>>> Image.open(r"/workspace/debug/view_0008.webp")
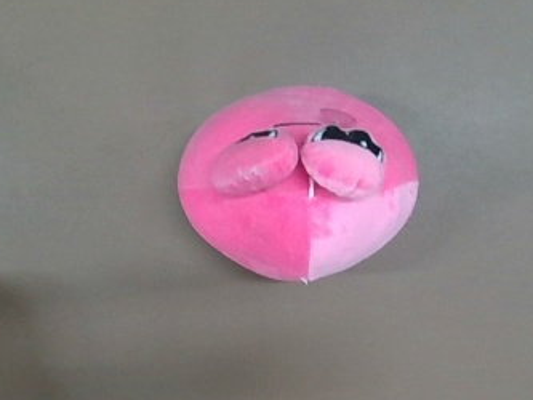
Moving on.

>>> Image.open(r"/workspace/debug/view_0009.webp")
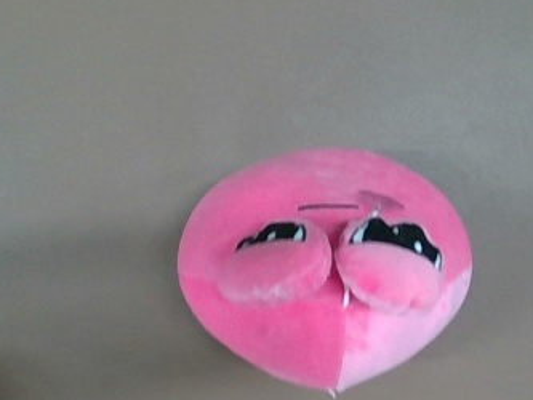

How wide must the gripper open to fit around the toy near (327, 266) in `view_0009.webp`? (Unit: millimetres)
158 mm.

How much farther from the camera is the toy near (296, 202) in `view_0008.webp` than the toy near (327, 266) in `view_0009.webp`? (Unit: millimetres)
128 mm.

